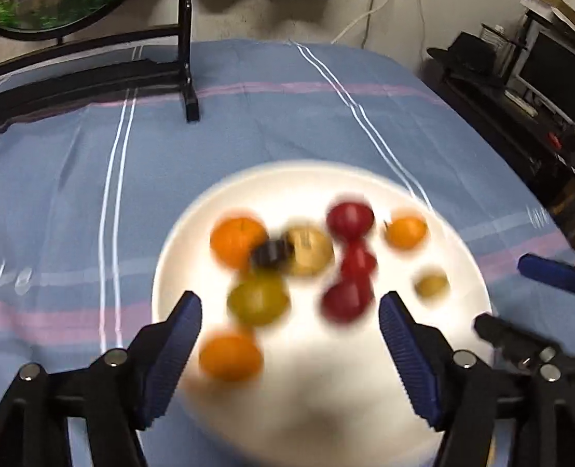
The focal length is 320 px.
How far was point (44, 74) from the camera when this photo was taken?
401mm

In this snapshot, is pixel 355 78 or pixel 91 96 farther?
pixel 355 78

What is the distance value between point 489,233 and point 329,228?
196 mm

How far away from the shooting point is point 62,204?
0.822 feet

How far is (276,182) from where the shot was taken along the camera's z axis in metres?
0.28

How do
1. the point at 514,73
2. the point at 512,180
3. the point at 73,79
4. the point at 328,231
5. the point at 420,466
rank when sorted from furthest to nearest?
the point at 514,73 → the point at 512,180 → the point at 73,79 → the point at 328,231 → the point at 420,466

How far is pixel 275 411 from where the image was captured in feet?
0.59

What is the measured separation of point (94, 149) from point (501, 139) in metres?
1.09

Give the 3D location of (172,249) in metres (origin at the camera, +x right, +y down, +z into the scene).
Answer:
(-0.080, 0.012, 0.213)

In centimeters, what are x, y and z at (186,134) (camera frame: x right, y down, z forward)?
(-12.1, -11.7, 35.3)

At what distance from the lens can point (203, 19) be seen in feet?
2.74

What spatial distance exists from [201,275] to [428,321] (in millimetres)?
183

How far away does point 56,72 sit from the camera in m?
0.41

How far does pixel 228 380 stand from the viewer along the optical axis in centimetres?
17.1

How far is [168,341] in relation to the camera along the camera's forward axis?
86 millimetres

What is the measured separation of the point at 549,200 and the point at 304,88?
3.212 feet

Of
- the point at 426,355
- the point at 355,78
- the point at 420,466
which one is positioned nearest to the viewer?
the point at 426,355

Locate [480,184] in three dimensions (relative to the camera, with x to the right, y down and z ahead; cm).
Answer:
(25.0, -6.0, 35.5)

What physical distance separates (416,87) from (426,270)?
0.41 m

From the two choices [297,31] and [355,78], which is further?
[297,31]

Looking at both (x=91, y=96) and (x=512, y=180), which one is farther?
(x=512, y=180)

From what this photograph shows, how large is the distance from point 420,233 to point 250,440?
203 mm

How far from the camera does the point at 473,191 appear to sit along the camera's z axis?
0.34m
